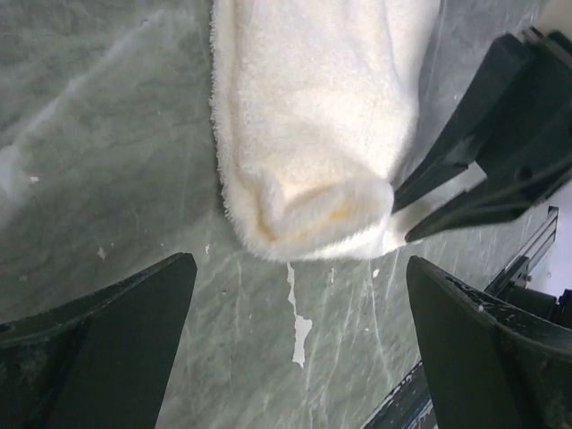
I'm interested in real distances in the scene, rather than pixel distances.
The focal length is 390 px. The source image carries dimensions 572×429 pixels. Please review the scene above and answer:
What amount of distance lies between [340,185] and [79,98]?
12.0cm

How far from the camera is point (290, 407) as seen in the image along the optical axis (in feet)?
0.829

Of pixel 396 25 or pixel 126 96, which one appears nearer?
pixel 126 96

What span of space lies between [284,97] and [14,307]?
131 millimetres

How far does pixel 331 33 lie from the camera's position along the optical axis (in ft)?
0.592

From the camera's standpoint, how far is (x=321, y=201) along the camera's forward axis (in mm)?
193

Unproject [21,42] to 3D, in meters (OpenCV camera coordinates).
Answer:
(-0.083, -0.054, 0.127)

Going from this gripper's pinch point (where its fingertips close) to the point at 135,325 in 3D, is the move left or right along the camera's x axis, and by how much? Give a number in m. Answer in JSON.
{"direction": "left", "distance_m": 0.045}

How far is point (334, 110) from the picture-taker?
0.194 meters

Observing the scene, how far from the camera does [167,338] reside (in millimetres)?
126

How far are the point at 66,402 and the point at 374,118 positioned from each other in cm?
19.5

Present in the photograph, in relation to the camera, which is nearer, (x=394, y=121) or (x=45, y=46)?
(x=45, y=46)

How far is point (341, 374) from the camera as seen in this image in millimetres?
288

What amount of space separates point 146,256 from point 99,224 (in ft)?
0.078

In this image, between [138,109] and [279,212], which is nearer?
[138,109]

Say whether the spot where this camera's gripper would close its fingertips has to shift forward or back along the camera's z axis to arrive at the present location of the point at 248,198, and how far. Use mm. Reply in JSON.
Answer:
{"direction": "forward", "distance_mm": 31}

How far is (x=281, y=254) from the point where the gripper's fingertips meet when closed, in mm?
40

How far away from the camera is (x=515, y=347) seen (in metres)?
0.066

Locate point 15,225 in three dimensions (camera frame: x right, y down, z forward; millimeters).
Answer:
(-90, 4, 135)

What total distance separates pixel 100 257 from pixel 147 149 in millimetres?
46

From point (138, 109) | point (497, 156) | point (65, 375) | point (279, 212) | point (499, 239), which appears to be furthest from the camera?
point (499, 239)

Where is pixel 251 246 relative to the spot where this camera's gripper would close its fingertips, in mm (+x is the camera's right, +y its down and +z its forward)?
(-22, -3, 38)

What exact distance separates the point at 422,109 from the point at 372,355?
202 millimetres

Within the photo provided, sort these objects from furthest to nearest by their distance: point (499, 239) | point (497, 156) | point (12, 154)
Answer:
point (499, 239) → point (497, 156) → point (12, 154)

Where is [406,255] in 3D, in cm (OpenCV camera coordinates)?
(10.2, 3.4, 32.0)

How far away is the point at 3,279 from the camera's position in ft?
0.445

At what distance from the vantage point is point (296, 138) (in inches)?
7.21
